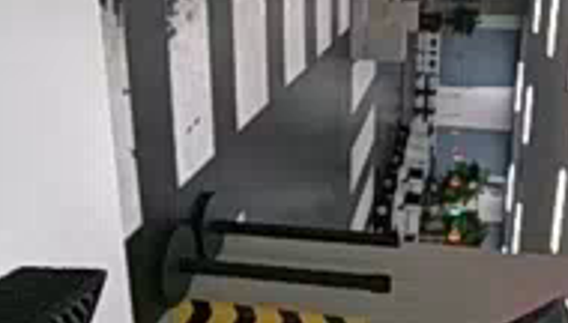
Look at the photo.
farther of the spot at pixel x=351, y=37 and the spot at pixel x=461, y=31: spot at pixel x=461, y=31
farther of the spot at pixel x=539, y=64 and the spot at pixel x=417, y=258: spot at pixel x=539, y=64
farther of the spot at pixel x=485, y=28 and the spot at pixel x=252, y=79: spot at pixel x=485, y=28
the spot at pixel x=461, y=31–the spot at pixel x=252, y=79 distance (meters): 10.9
